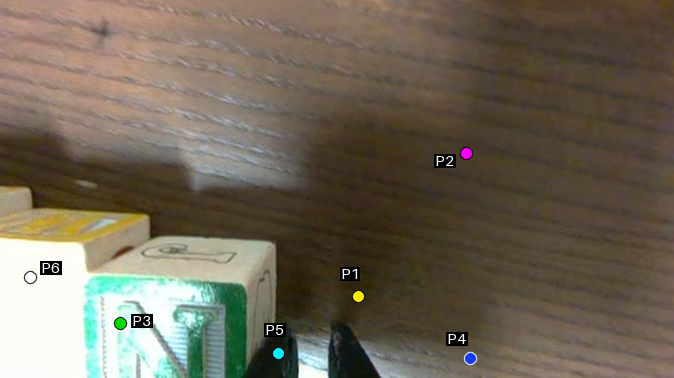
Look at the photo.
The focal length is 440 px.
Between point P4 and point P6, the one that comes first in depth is point P6.
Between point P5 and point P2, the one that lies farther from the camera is point P2.
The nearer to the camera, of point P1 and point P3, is point P3.
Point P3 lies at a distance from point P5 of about 1.1 in.
